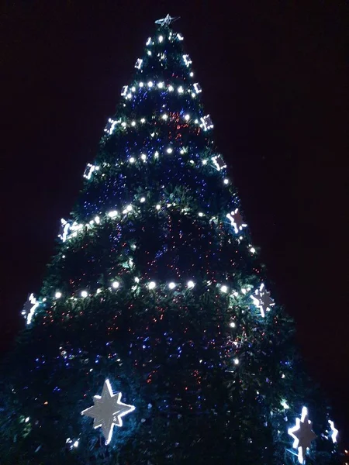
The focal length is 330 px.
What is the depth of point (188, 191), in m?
6.057
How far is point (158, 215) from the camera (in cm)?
568.5
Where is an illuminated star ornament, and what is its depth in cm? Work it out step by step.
Location: (108, 411)
Endpoints: (105, 444), (108, 380)
Span in the image = sqrt((108 - 105)^2 + (444 - 380)^2) = 64 px
Physical span ≈ 85.0 cm
Distance from the camera = focal length * physical span / span in the image = 330 * 85.0 / 64 = 438.3 cm
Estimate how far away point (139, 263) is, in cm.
541.6
